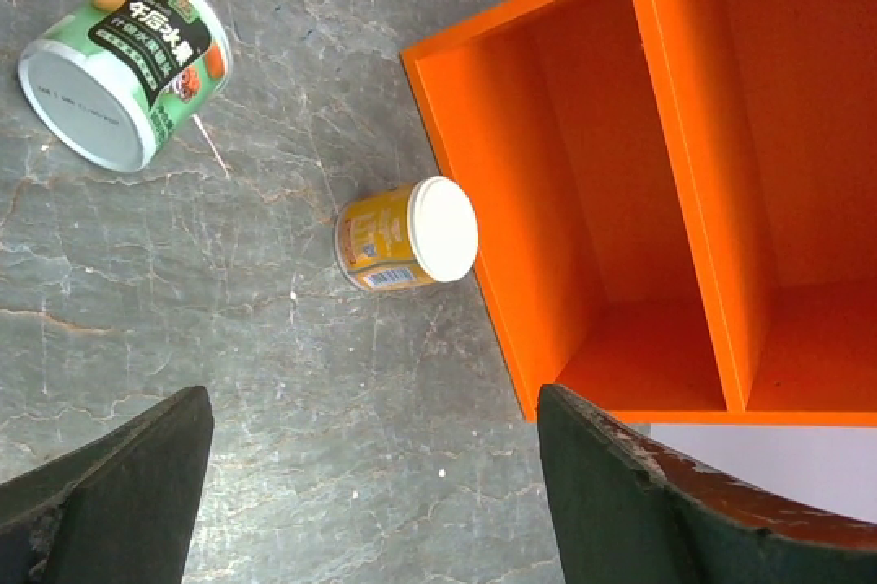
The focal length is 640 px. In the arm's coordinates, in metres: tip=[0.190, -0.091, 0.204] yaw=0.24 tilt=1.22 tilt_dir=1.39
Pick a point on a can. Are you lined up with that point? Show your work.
Can: at (130, 65)
Where the gripper would land if it went straight down: (36, 408)
Gap right in the picture ≈ 0.001 m
Gap up in the picture ≈ 0.137 m
Picture right, in the arm's axes = (cos(yaw), sin(yaw)) = (cos(0.24), sin(0.24)) = (0.971, 0.238)
Picture up, in the arm's axes = (-sin(yaw), cos(yaw)) = (-0.238, 0.971)
Move = gap right · picture right + gap up · picture up = 0.001 · (0.971, 0.238) + 0.137 · (-0.238, 0.971) = (-0.032, 0.133) m
New position = tip + move = (0.190, -0.091) + (-0.032, 0.133) = (0.158, 0.042) m
Distance to move = √((-0.032)² + 0.133²) = 0.137 m
Lined up (within 0.02 m)? 0.137 ≥ 0.02, so no
